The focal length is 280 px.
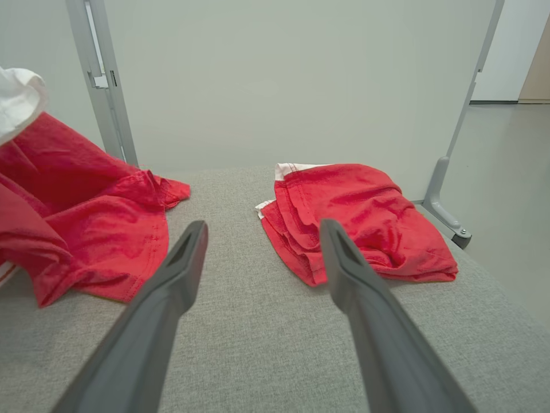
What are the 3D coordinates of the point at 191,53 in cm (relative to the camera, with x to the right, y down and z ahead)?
(-19.7, -36.1, 64.2)

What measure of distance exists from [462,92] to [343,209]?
79.4 centimetres

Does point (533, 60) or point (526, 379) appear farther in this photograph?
point (533, 60)

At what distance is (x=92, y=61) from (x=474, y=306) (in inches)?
31.68

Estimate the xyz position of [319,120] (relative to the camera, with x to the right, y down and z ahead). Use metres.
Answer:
(0.125, -0.241, 0.800)

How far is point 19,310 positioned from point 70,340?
61 mm

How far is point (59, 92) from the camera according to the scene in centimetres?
60.8

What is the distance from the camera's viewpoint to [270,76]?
0.71 m

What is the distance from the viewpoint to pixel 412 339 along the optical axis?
6.3cm

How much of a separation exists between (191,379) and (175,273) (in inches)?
5.98

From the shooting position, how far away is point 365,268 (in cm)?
8.3

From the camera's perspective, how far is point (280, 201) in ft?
1.12

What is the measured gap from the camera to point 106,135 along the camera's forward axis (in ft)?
2.25

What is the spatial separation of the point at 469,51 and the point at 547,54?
3.46 m

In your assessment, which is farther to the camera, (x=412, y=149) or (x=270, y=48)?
(x=412, y=149)

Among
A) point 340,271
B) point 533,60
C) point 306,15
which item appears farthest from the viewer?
point 533,60

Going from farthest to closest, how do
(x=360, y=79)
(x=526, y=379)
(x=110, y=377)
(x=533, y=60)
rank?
1. (x=533, y=60)
2. (x=360, y=79)
3. (x=526, y=379)
4. (x=110, y=377)

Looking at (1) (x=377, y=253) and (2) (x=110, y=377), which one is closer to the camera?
(2) (x=110, y=377)

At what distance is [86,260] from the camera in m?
0.24

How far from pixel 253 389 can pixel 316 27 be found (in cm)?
74.4

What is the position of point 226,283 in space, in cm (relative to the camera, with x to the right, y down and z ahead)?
(-4.6, 7.1, 25.8)

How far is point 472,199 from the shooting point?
1358mm

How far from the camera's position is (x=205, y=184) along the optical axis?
425mm
